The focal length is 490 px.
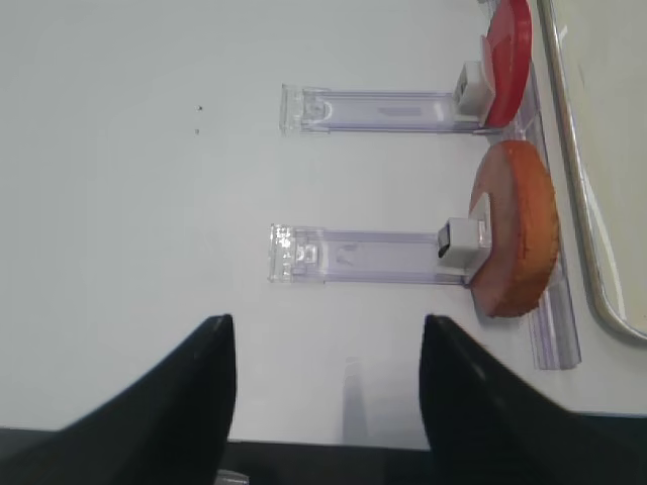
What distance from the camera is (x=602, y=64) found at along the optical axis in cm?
37.8

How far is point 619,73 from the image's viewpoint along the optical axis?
0.375 meters

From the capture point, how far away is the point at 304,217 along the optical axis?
1.101ft

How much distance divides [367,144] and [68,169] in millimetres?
214

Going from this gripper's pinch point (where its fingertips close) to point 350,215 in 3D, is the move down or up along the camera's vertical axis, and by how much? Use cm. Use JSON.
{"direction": "up", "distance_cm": 3.1}

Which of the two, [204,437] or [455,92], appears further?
[455,92]

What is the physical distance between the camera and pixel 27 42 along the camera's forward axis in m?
0.403

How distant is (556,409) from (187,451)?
6.0cm

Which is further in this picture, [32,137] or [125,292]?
[32,137]

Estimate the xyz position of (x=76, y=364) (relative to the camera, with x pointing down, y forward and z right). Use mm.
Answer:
(86, 300, -149)

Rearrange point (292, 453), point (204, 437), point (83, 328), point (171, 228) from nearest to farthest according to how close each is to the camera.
point (204, 437) → point (292, 453) → point (83, 328) → point (171, 228)

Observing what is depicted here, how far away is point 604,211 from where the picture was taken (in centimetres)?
33.2

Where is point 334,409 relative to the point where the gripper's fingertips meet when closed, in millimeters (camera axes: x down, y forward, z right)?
(81, 165, 4)

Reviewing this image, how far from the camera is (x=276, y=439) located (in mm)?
282

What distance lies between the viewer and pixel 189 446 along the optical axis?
0.086 m

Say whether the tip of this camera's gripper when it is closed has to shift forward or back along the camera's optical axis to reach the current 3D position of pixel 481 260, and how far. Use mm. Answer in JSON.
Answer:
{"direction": "forward", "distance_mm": 154}

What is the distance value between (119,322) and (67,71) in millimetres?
210

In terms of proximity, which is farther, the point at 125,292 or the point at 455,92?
the point at 455,92

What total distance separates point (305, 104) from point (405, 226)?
0.398ft

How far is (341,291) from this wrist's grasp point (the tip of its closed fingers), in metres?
0.194

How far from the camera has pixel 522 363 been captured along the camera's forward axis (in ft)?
0.972

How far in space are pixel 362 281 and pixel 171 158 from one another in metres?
0.164

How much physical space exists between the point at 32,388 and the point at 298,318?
16.1 cm

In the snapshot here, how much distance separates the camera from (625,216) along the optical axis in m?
0.330

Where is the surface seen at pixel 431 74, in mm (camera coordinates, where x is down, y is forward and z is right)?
(-112, 380, 81)

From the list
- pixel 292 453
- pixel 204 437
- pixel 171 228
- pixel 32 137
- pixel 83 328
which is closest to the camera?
pixel 204 437

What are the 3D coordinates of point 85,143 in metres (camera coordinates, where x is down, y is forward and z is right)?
(-0.056, 0.364, -0.174)
